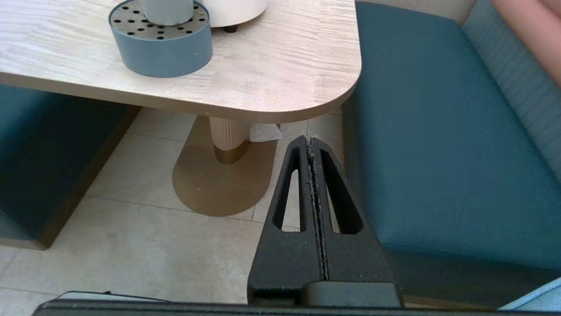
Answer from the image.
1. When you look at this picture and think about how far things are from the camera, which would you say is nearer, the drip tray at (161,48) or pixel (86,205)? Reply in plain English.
For the drip tray at (161,48) versus pixel (86,205), closer to the camera is the drip tray at (161,48).
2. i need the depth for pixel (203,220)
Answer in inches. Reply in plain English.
From the viewpoint of this photo, pixel (203,220) is 40.2 inches away.
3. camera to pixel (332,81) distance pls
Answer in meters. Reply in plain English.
In camera coordinates, pixel (332,81) has a depth of 0.384 meters.
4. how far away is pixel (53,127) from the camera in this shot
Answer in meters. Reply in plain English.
From the lens, pixel (53,127) is about 0.796 meters away.
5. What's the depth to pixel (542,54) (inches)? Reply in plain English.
Pixel (542,54) is at a depth of 33.5 inches.
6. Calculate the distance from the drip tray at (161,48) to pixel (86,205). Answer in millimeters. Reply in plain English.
Going straight from the drip tray at (161,48) to pixel (86,205) covers 917 millimeters.
